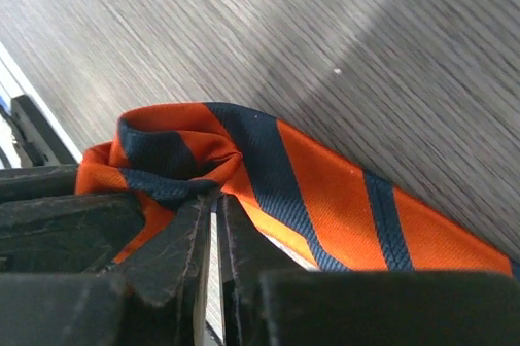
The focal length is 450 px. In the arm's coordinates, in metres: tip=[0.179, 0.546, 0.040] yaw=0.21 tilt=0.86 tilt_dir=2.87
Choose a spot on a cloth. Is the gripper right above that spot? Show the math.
Cloth: pixel (188, 148)
Spot straight below the gripper: (258, 171)
Error right in the image ≈ -0.001 m
Error up in the image ≈ 0.022 m
Image right, in the arm's axes = (cos(yaw), sin(yaw)) = (cos(0.21), sin(0.21)) = (0.978, 0.208)
Image up, in the arm's axes = (-sin(yaw), cos(yaw)) = (-0.208, 0.978)
Move = error right × image right + error up × image up = -0.001 × (0.978, 0.208) + 0.022 × (-0.208, 0.978) = (-0.006, 0.021) m
Goal = tip + move = (0.179, 0.546) + (-0.006, 0.021) = (0.173, 0.567) m
Distance to move = √((-0.006)² + 0.021²) = 0.022 m
Lined up (within 0.02 m)? 0.022 ≥ 0.02, so no
